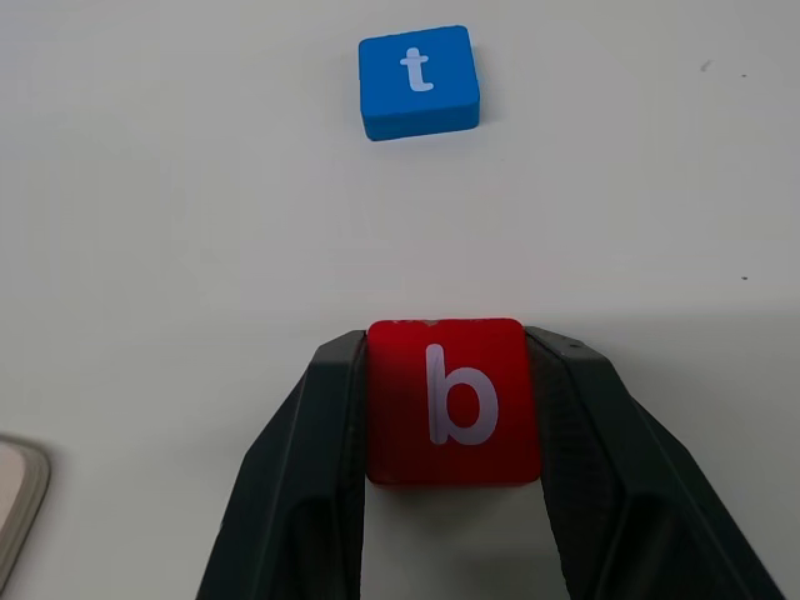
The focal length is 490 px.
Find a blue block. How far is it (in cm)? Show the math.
Location: (418, 78)
Edges: (361, 91), (476, 75)
Size in pixels = sqrt((476 - 361)**2 + (91 - 75)**2) = 116 px
Actual size ~ 3.0 cm
Depth = focal length * actual size / size in pixels = 490 * 3.0 / 116 = 12.7 cm
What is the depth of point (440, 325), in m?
0.093
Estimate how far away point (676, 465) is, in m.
0.062
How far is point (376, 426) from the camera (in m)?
0.087
